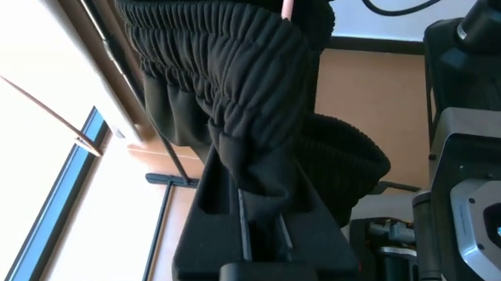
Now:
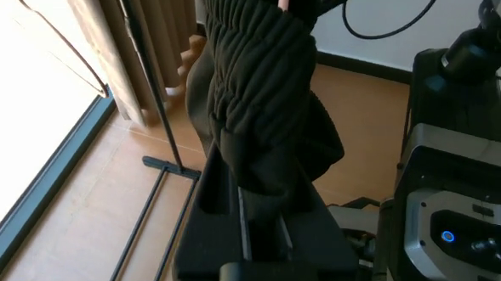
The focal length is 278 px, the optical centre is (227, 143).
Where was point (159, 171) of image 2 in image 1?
[165, 186]
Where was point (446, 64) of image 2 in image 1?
[463, 36]
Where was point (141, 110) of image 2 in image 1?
[135, 126]
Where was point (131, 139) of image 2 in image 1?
[130, 157]
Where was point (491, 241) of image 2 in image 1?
out of view
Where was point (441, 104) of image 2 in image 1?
[467, 81]
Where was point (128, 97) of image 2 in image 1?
[119, 114]
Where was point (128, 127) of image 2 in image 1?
[124, 146]
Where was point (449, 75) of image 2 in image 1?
[469, 47]
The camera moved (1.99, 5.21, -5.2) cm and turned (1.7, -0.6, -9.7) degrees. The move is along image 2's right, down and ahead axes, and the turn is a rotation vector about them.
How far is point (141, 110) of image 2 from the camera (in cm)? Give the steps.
Same point in image 1: (135, 126)
Lens distortion: small
Without the rotation = (135, 126) rotated by (-1.7, 0.6, 9.7) degrees = (142, 119)
Parallax in y = 119 - 110 = 9 px, too small to triangulate
Depth ≈ 138.5 cm
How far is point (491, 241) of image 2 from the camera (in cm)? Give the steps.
Same point in image 1: out of view, so can't triangulate
Depth ≈ 38.9 cm
